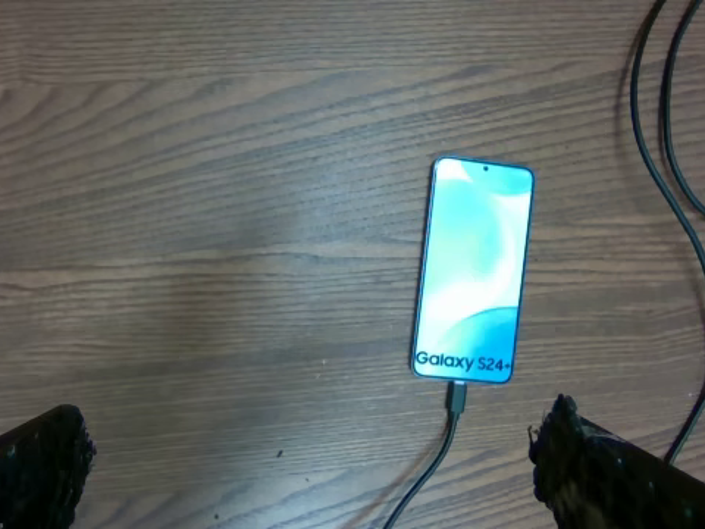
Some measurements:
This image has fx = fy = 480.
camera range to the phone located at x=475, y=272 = 35 cm
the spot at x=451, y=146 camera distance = 35 cm
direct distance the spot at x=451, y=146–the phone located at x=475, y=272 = 9 cm
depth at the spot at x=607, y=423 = 37 cm
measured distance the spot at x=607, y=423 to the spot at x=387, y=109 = 29 cm
